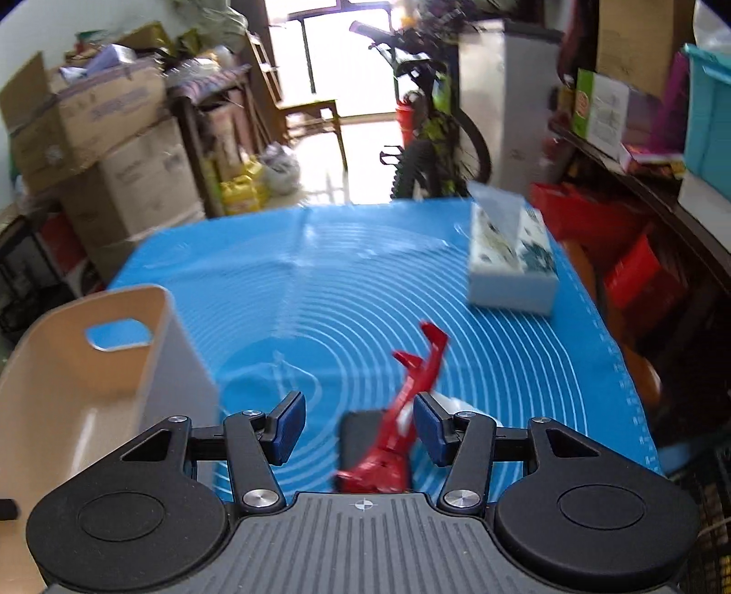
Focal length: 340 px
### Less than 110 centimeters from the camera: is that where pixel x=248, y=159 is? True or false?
false

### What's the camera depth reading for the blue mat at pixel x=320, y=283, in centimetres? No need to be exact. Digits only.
39

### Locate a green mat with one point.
no green mat visible

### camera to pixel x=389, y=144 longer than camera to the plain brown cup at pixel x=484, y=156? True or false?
not visible

